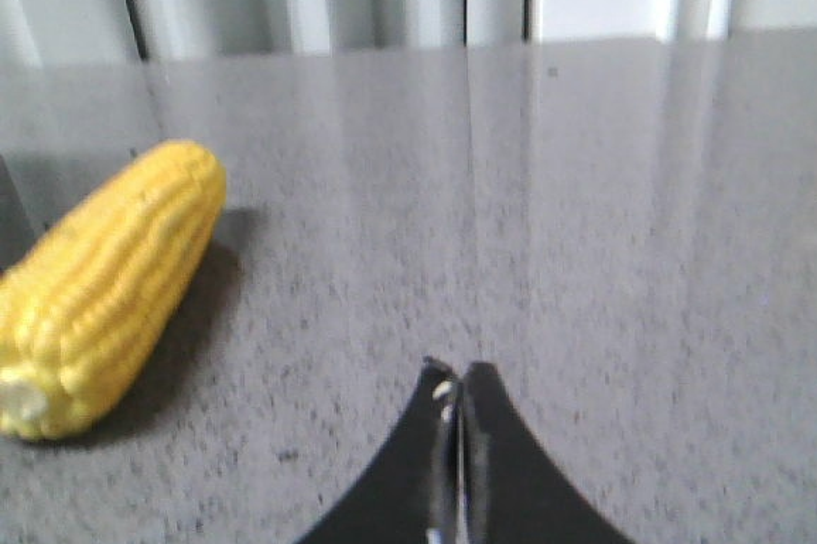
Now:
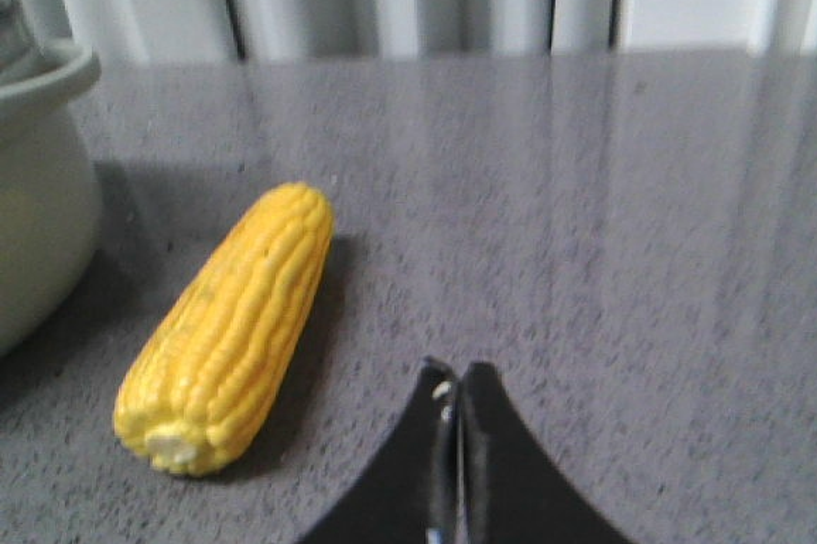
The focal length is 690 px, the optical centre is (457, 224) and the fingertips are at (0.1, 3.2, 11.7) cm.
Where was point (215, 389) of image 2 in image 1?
[71, 325]
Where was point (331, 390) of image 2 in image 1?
[218, 349]
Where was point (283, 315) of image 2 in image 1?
[160, 260]
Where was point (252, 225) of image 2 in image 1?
[128, 174]
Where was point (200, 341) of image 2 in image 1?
[55, 275]
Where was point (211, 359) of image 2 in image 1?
[67, 293]
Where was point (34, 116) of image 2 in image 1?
out of view
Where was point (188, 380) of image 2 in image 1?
[37, 314]
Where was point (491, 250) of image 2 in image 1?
[401, 214]
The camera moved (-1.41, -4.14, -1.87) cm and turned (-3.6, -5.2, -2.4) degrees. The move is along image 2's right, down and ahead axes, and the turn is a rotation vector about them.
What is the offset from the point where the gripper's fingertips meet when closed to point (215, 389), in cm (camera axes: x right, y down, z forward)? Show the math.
Match in image 1: (71, 325)
Lens distortion: small
Corrected for the turn = (71, 325) rotated by (3.6, 5.2, 2.4) degrees = (149, 263)
Shift in y = 263 − 389 = -126 px
Pixels from centre = 263 − 224 = 39 px
Depth = (focal length × move down − pixels from centre × move ahead) / shift = (690 × (-4.14) − 39 × (-1.87)) / (-126) = (-2856.6 − (-72.93)) / (-126) = -2783.67 / (-126) = 22.1 cm
Right of the camera = (x − centre x) × depth / focal length = (215 − 457) × 22.1 / 690 = -7.8 cm
Down from the camera = (y − centre y) × depth / focal length = (389 − 224) × 22.1 / 690 = 5.3 cm
Offset = (right, down, depth) − fingertips = (-7.8, 5.3, 22.1) − (0.1, 3.2, 11.7) = (-7.9, 2.1, 10.4) cm
If I closed now, would that point be between the fingertips? no
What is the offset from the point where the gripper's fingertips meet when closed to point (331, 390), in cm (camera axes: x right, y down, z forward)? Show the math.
Match in image 1: (218, 349)
Lens distortion: small
Corrected for the turn = (218, 349) rotated by (3.6, 5.2, 2.4) degrees = (284, 293)
Shift in y = 293 − 390 = -97 px
Pixels from centre = 293 − 224 = 69 px
Depth = (focal length × move down − pixels from centre × move ahead) / shift = (690 × (-4.14) − 69 × (-1.87)) / (-97) = (-2856.6 − (-129.03)) / (-97) = -2727.57 / (-97) = 28.1 cm
Right of the camera = (x − centre x) × depth / focal length = (331 − 457) × 28.1 / 690 = -5.1 cm
Down from the camera = (y − centre y) × depth / focal length = (390 − 224) × 28.1 / 690 = 6.8 cm
Offset = (right, down, depth) − fingertips = (-5.1, 6.8, 28.1) − (0.1, 3.2, 11.7) = (-5.2, 3.6, 16.4) cm
If I closed now, would that point be between the fingertips? no
